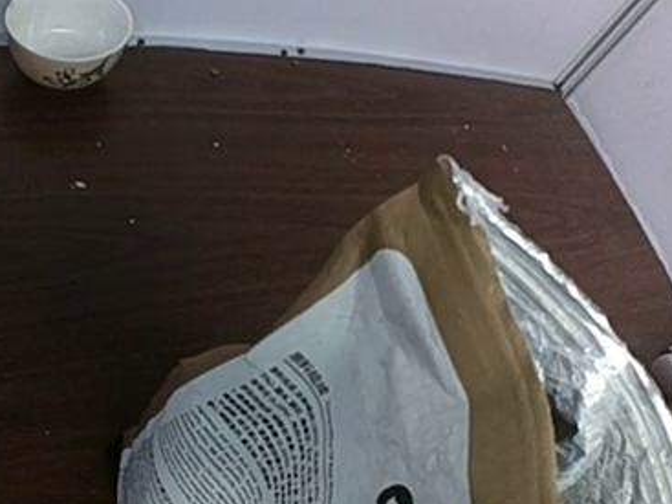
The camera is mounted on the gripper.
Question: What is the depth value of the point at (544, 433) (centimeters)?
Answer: 14.4 centimeters

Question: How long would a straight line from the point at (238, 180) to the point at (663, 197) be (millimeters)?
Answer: 657 millimeters

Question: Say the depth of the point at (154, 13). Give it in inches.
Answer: 23.5 inches

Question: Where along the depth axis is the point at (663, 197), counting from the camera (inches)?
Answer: 33.3 inches

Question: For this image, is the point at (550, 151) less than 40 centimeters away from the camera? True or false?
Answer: false

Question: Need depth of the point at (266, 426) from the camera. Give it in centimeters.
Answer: 20.4 centimeters

